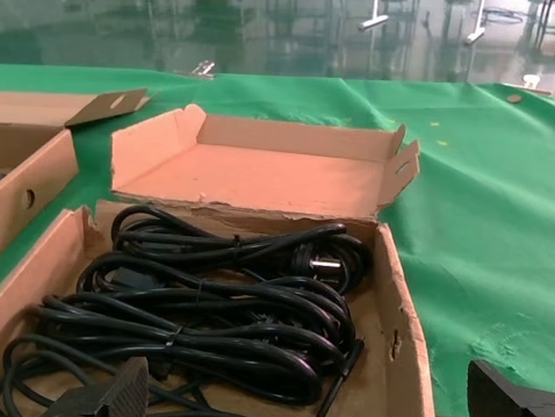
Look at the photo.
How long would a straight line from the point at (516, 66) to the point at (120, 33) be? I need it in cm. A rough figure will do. 276
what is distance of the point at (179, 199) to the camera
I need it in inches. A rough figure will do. 16
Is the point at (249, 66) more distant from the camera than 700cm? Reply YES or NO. NO
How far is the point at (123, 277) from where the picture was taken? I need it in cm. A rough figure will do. 34
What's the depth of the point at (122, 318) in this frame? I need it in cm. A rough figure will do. 29
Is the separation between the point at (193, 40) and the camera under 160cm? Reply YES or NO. NO
